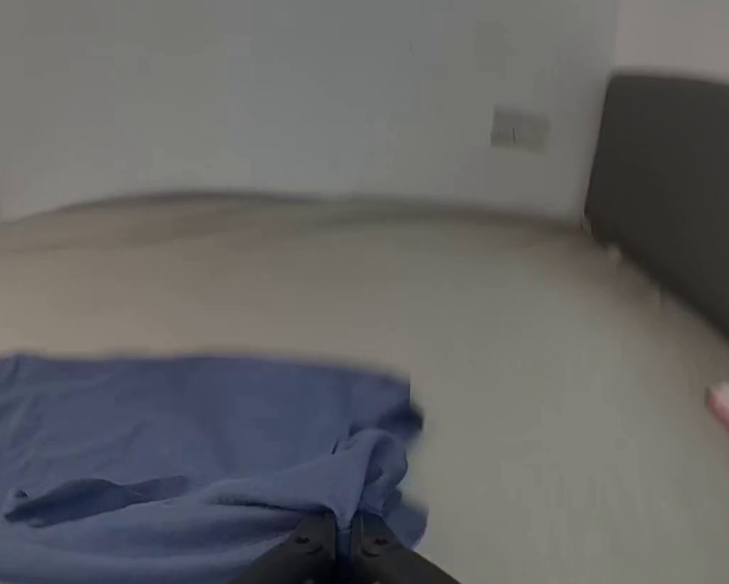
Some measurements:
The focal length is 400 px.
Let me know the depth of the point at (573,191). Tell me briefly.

Depth: 118.3 cm.

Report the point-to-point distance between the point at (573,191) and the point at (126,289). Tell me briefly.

About 126.4 cm apart.

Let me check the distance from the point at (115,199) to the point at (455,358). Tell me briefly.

Roughly 114.4 cm.

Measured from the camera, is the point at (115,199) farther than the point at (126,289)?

yes

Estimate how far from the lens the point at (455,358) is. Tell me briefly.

I'd say 49.0 cm.

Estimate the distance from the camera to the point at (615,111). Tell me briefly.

About 95.3 cm from the camera.

